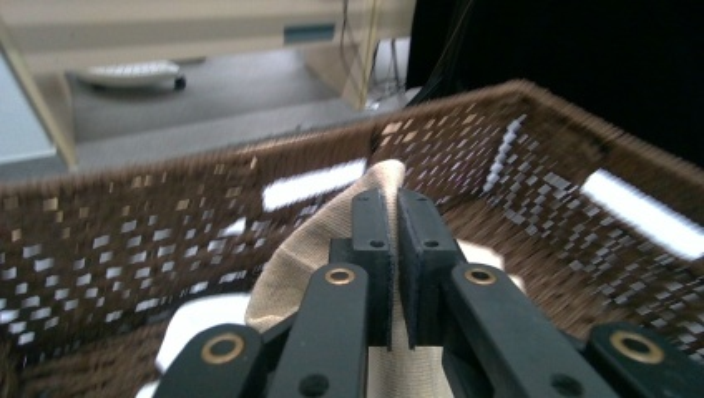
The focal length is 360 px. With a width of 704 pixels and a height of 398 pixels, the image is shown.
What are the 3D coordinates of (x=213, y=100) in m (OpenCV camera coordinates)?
(-0.642, -0.457, 1.657)

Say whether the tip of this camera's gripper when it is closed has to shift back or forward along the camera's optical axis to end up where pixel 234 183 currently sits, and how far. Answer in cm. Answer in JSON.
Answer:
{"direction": "forward", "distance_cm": 9.7}

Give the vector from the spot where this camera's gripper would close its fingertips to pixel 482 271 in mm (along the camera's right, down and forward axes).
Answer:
(16, 7, -41)

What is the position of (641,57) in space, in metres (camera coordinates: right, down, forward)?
(0.798, -0.393, 0.987)

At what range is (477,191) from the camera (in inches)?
14.17

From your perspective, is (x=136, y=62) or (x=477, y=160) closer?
(x=477, y=160)

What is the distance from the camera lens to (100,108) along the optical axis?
1514 mm

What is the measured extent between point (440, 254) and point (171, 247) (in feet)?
0.61

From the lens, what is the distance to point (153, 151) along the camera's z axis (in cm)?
134.0

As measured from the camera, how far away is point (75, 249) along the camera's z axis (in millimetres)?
184

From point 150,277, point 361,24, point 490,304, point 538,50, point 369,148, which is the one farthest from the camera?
point 361,24

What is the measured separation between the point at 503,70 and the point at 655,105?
1.705 feet

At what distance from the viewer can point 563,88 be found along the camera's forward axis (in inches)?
47.07

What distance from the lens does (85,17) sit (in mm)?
1050

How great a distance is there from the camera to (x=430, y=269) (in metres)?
0.08

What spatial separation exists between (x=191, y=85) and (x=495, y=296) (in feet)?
6.38

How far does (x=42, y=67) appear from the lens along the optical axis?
1.07 metres

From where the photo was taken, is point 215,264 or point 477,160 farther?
point 477,160

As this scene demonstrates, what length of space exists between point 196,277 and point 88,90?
1836mm

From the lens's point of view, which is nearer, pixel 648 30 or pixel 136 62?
pixel 648 30

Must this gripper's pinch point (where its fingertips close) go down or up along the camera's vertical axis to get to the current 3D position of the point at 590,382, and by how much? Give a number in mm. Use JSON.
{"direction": "down", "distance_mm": 17}

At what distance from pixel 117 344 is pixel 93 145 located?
1417 millimetres

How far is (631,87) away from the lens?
3.355ft

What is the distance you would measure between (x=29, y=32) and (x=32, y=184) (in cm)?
123.5

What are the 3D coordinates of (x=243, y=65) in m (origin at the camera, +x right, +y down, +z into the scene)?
(-0.597, -0.732, 1.961)

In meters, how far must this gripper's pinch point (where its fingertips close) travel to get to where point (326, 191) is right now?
0.14

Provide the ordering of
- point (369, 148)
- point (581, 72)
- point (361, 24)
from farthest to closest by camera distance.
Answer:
1. point (361, 24)
2. point (581, 72)
3. point (369, 148)
